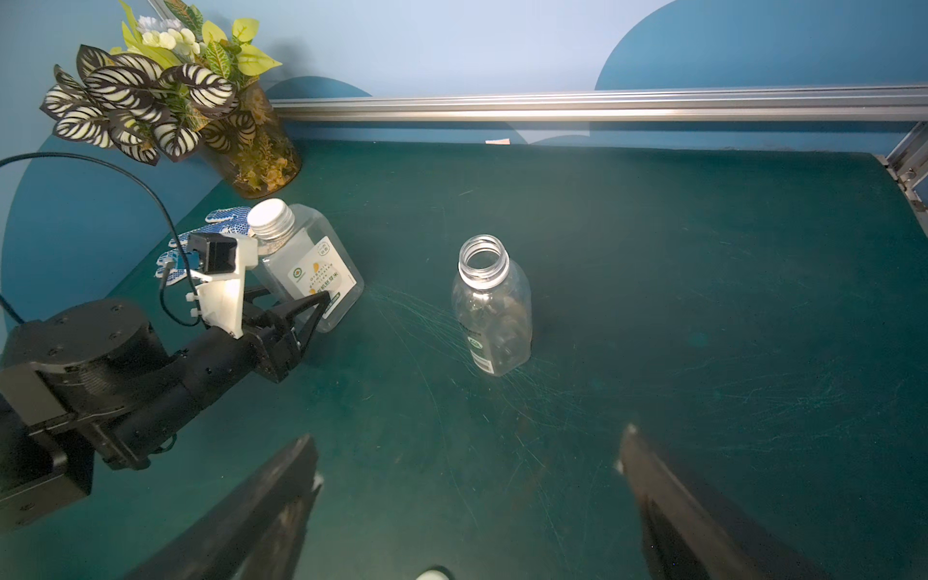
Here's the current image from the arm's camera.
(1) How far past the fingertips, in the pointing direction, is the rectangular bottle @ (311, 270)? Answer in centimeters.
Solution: 27.4 cm.
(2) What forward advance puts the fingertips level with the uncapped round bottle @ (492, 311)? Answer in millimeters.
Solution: 166 mm.
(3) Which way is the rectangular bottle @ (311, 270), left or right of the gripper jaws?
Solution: Left.
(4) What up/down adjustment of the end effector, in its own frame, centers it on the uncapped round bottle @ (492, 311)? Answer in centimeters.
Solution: Down by 5.9 cm.
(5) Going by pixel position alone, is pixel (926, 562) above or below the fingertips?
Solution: Below.
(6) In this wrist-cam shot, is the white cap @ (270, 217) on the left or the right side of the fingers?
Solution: Left.
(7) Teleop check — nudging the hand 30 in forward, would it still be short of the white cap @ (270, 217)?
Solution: No.
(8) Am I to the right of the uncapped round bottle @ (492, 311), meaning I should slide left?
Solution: No.
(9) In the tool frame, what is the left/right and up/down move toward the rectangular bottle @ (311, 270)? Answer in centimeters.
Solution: Left by 18.0 cm, then down by 7.8 cm.
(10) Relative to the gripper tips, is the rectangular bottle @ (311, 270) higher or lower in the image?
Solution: Higher.
